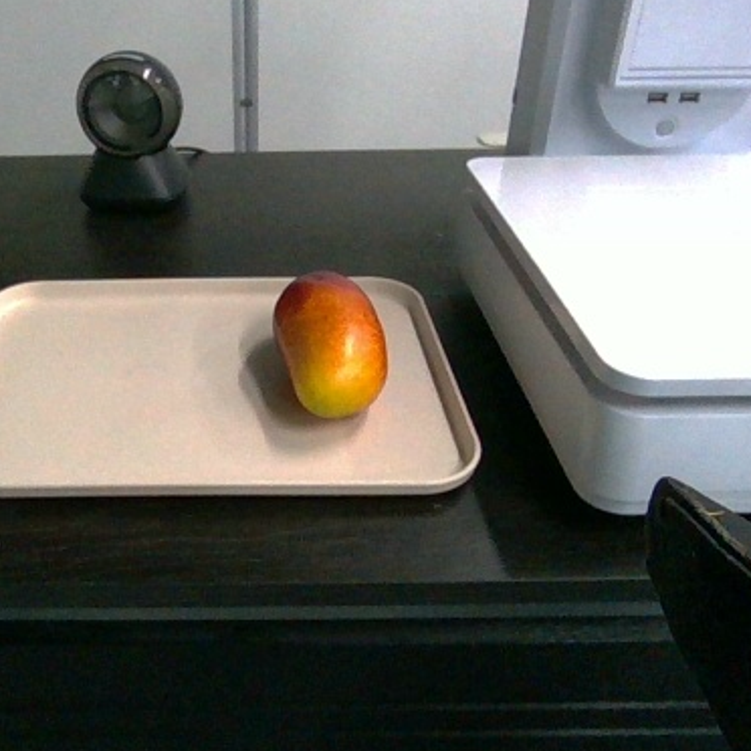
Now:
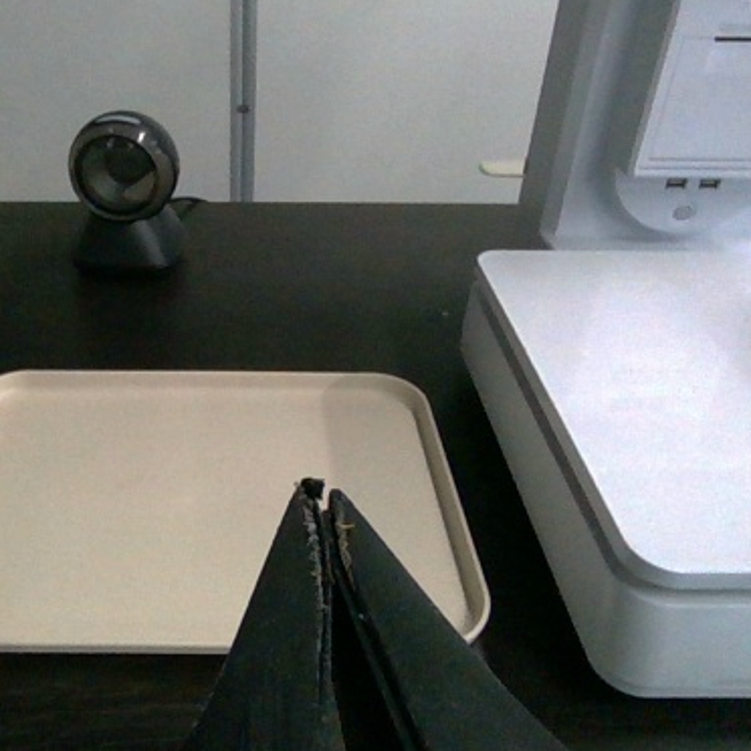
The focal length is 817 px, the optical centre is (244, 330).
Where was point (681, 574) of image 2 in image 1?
[655, 381]
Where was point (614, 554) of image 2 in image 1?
[593, 375]
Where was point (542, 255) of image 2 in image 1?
[529, 160]
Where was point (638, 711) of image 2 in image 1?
[622, 535]
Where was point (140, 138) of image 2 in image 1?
[145, 74]
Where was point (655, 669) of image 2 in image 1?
[634, 481]
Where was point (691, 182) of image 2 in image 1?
[671, 96]
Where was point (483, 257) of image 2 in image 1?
[472, 163]
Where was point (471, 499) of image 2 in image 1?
[464, 376]
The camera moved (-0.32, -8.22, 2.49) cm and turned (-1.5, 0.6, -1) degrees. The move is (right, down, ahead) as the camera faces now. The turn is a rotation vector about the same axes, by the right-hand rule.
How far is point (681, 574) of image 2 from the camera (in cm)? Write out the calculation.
Same point in image 1: (655, 381)
Lens distortion: small
Without the rotation = (655, 381) rotated by (1.5, -0.6, 1) degrees = (643, 366)
Shift in y = 366 - 574 = -208 px
Pixels from centre = 366 - 330 = 36 px
Depth = (focal length × move down - pixels from centre × move ahead) / shift = (817 × (-8.22) - 36 × 2.49) / (-208) = (-6715.74 - 89.64) / (-208) = -6805.38 / (-208) = 32.7 cm
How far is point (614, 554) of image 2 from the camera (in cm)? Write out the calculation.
Same point in image 1: (593, 375)
Lens distortion: small
Without the rotation = (593, 375) rotated by (1.5, -0.6, 1) degrees = (582, 359)
Shift in y = 359 - 554 = -195 px
Pixels from centre = 359 - 330 = 29 px
Depth = (focal length × move down - pixels from centre × move ahead) / shift = (817 × (-8.22) - 29 × 2.49) / (-195) = (-6715.74 - 72.21) / (-195) = -6787.95 / (-195) = 34.8 cm
